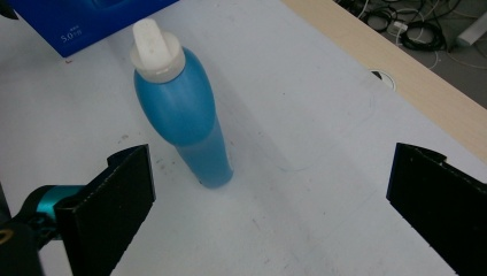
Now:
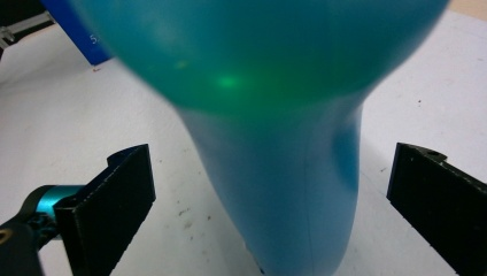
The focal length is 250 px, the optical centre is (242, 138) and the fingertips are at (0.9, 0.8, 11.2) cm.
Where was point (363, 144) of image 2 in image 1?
[251, 119]
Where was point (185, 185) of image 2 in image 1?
[158, 147]
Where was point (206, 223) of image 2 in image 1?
[172, 166]
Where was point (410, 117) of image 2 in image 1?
[277, 104]
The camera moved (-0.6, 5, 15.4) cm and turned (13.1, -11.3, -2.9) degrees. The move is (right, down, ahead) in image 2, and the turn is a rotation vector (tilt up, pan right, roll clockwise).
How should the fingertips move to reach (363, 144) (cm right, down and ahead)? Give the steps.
Match in image 1: (251, 119)
Lens distortion: small
With the camera's turn undone = (251, 119) rotated by (-13.1, 11.3, 2.9) degrees = (301, 179)
Shift in x = 301 - 363 = -62 px
Pixels from centre = 301 - 242 = 59 px
Depth = (focal length * move right - pixels from centre * move ahead) / shift = (250 * (-0.6) - 59 * 15.4) / (-62) = (-150 - 908.6) / (-62) = -1058.6 / (-62) = 17.1 cm
Right of the camera = (x - centre x) * depth / focal length = (363 - 242) * 17.1 / 250 = 8.3 cm
Down from the camera = (y - centre y) * depth / focal length = (144 - 138) * 17.1 / 250 = 0.4 cm
From the fingertips = (right, down, depth) - fingertips = (8.3, 0.4, 17.1) - (0.9, 0.8, 11.2) = (7.4, -0.4, 5.9) cm
Between the fingers? no
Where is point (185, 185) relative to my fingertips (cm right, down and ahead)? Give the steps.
Match in image 1: (158, 147)
Lens distortion: small
With the camera's turn undone = (158, 147) rotated by (-13.1, 11.3, 2.9) degrees = (207, 201)
Shift in x = 207 - 185 = 22 px
Pixels from centre = 207 - 242 = -35 px
Depth = (focal length * move right - pixels from centre * move ahead) / shift = (250 * (-0.6) - (-35) * 15.4) / 22 = (-150 - (-539)) / 22 = 389 / 22 = 17.7 cm
Right of the camera = (x - centre x) * depth / focal length = (185 - 242) * 17.7 / 250 = -4.0 cm
Down from the camera = (y - centre y) * depth / focal length = (185 - 138) * 17.7 / 250 = 3.3 cm
From the fingertips = (right, down, depth) - fingertips = (-4.0, 3.3, 17.7) - (0.9, 0.8, 11.2) = (-4.9, 2.5, 6.5) cm
Between the fingers? no
